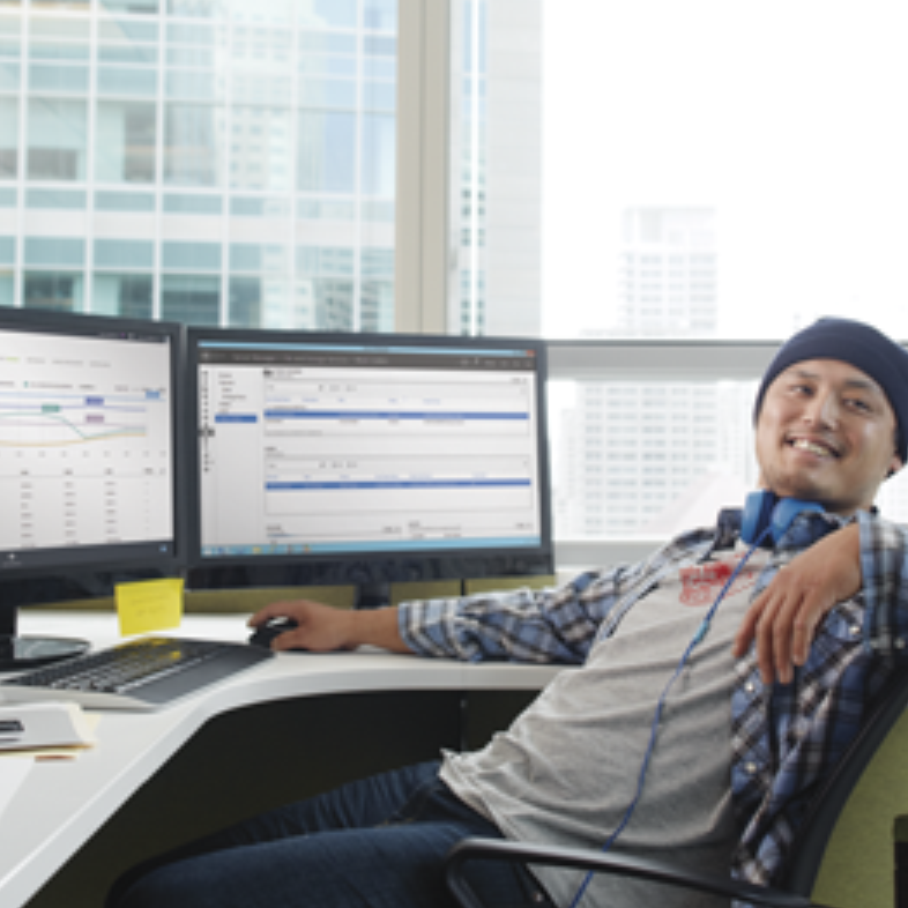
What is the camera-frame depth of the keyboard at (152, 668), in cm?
149.5
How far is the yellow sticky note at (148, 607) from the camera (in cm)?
175.5
